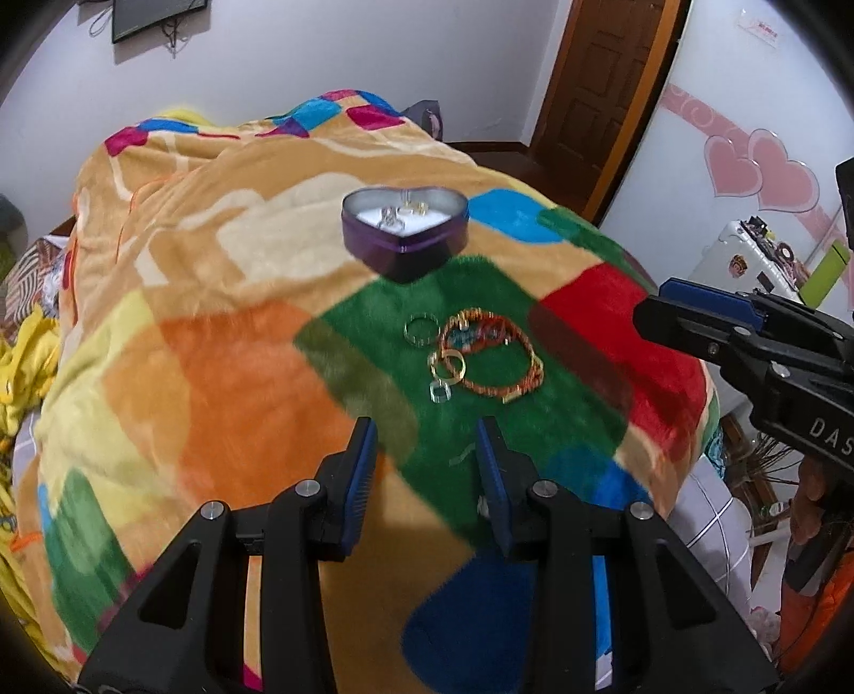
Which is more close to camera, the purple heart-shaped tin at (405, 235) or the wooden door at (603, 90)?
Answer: The purple heart-shaped tin
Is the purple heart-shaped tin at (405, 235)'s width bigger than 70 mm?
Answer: Yep
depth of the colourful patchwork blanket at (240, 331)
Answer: 17.8 cm
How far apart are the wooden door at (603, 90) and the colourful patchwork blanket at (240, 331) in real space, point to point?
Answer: 206.0 cm
